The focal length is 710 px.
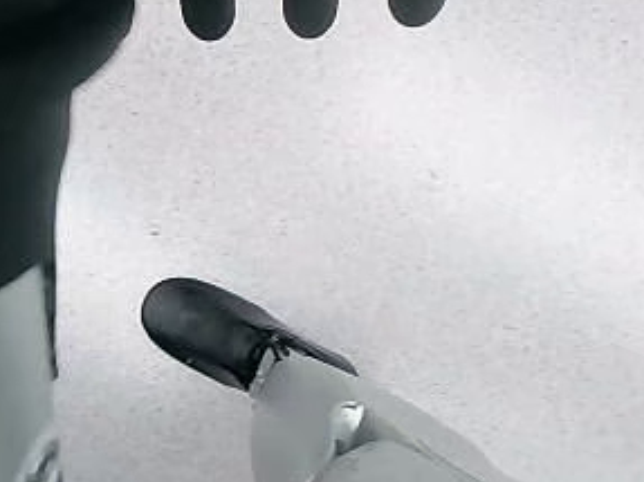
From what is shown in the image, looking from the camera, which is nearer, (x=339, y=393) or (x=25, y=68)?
(x=25, y=68)

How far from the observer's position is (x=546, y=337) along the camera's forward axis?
60.4cm

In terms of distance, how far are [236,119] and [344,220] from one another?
0.419 ft

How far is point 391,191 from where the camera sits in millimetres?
609

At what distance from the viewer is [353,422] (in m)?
0.296

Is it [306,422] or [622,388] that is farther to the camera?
[622,388]

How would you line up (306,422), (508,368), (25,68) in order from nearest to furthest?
(25,68) < (306,422) < (508,368)

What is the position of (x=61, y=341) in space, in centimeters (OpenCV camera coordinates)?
(-21.8, 8.5, 57.4)

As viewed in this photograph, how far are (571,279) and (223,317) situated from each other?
0.930 ft

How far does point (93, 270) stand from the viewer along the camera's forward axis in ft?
1.910

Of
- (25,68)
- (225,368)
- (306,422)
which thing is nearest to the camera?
(25,68)

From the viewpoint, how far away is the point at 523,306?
0.606 m

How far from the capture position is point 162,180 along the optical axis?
0.596 m

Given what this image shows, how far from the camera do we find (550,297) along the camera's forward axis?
609 mm

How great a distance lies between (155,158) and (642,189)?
0.405 meters

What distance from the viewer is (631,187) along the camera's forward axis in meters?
0.625

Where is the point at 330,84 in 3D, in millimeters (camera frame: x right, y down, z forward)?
(7, -137, 617)

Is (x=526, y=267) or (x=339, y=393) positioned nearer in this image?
(x=339, y=393)

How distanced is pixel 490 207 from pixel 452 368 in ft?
0.447

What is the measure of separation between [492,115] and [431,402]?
244 millimetres

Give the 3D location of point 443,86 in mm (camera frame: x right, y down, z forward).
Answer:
(102, -134, 623)

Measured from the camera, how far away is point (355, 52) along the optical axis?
62.1 cm

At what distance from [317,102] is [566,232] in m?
0.230
